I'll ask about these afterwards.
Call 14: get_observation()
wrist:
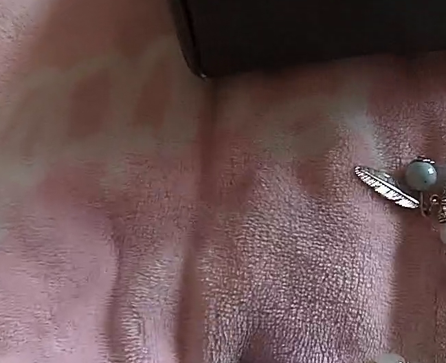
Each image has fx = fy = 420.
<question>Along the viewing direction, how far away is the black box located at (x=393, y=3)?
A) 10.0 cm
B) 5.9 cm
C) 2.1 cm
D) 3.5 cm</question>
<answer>A</answer>
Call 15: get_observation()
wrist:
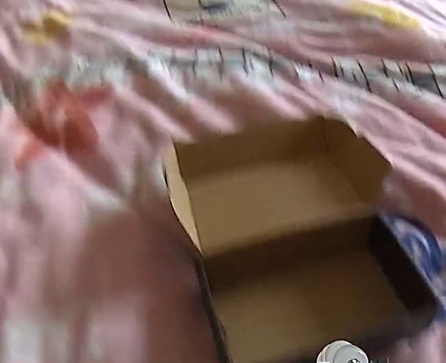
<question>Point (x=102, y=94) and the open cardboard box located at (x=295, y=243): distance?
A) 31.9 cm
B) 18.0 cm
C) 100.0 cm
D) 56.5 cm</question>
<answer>A</answer>
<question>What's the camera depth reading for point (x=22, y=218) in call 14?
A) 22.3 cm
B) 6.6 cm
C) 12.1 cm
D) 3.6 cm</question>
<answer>C</answer>
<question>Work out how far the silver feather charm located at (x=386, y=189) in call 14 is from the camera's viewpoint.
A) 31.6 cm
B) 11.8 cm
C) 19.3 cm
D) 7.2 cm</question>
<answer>B</answer>
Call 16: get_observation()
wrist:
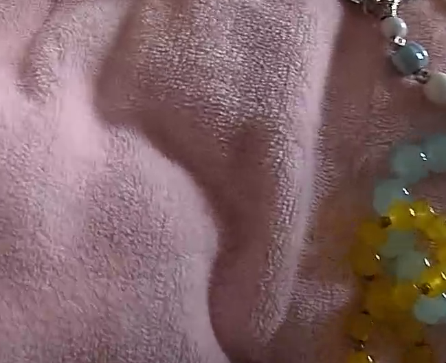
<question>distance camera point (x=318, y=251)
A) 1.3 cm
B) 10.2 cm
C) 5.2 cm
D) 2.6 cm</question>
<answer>B</answer>
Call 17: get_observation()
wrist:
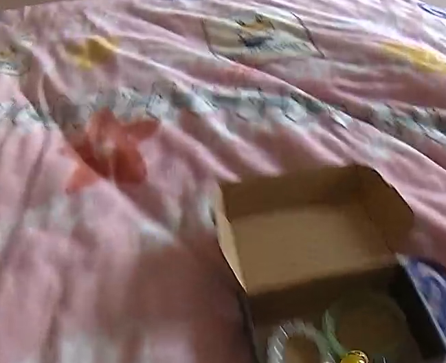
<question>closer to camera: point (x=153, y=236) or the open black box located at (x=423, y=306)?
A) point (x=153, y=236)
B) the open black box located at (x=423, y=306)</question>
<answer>B</answer>
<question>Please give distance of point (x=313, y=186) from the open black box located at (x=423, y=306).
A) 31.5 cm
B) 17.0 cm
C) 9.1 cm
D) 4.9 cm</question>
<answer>B</answer>
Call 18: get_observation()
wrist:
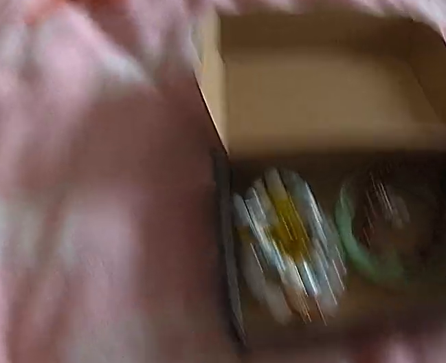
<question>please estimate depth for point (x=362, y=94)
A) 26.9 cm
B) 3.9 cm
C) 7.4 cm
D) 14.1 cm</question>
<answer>A</answer>
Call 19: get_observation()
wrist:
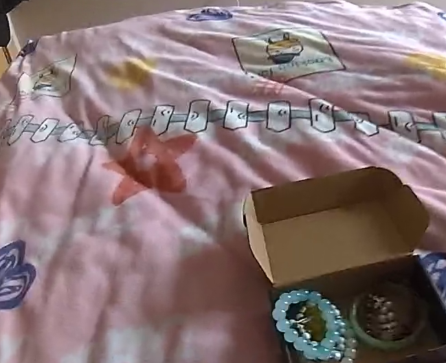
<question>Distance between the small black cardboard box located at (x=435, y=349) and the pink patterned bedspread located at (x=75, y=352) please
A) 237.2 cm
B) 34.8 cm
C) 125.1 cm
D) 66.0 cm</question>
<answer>B</answer>
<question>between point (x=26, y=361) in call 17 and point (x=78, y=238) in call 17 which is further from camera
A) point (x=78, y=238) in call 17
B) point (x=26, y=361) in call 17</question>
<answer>A</answer>
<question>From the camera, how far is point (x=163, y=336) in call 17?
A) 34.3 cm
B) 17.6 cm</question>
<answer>A</answer>
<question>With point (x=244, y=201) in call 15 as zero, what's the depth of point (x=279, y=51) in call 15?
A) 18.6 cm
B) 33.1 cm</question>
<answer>A</answer>
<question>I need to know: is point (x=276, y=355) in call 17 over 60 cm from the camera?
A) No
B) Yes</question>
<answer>A</answer>
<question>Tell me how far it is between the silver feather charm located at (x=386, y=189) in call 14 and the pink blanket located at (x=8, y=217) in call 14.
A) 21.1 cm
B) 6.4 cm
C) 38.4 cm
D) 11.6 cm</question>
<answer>D</answer>
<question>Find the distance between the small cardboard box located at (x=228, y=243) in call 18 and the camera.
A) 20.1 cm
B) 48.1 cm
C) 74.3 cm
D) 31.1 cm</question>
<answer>A</answer>
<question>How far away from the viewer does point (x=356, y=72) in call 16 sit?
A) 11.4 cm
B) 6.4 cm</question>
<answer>A</answer>
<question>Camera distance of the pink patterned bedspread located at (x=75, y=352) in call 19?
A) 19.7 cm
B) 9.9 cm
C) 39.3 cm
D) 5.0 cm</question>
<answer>C</answer>
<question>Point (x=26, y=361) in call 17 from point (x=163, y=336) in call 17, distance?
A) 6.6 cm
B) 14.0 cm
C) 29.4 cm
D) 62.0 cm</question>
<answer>B</answer>
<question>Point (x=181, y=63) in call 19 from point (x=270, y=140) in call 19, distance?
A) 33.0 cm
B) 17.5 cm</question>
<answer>A</answer>
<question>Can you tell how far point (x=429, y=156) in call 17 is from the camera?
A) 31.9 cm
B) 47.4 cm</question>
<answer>B</answer>
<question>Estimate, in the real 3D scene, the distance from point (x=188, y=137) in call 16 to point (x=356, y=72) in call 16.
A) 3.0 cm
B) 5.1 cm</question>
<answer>B</answer>
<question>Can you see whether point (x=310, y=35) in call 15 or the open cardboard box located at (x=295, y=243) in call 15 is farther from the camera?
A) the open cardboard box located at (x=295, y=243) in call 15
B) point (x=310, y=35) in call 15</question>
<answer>B</answer>
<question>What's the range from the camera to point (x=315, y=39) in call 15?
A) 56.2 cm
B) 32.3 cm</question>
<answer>A</answer>
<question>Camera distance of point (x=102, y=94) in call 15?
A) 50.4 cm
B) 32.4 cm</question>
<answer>A</answer>
